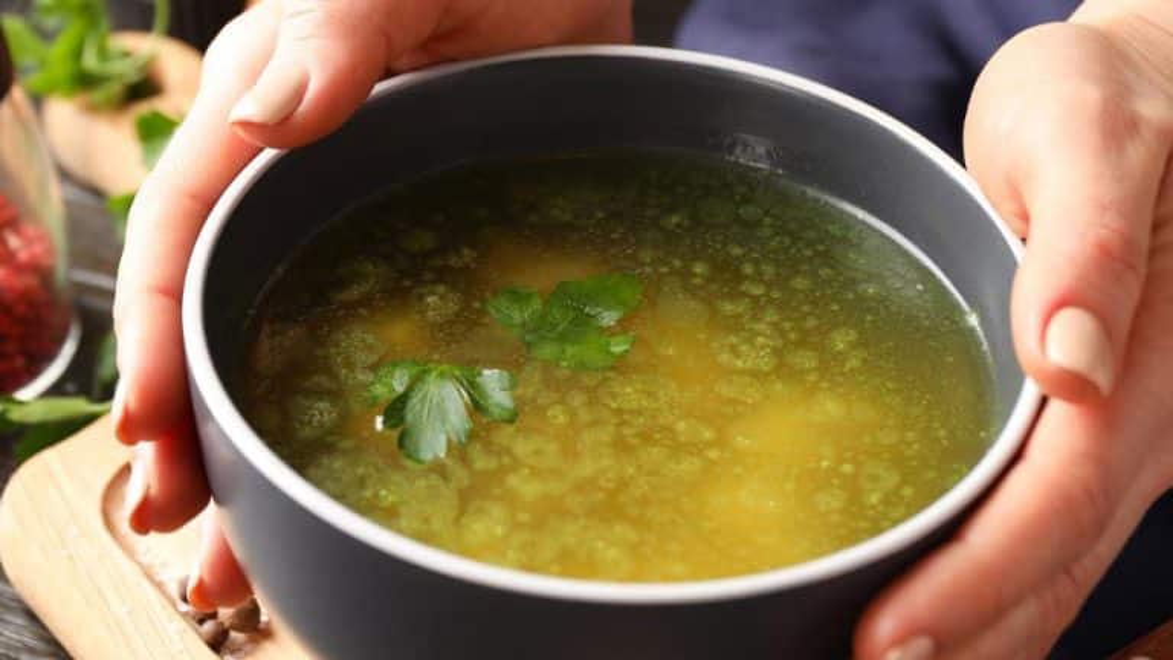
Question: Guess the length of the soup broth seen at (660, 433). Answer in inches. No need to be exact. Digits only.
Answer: 6

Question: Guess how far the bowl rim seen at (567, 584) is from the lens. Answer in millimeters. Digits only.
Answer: 377

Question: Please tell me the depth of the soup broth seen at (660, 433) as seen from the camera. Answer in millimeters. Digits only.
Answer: 435

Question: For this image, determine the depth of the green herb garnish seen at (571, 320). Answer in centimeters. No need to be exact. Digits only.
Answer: 46

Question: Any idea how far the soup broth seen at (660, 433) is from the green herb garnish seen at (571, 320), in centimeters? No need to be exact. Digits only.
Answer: 3

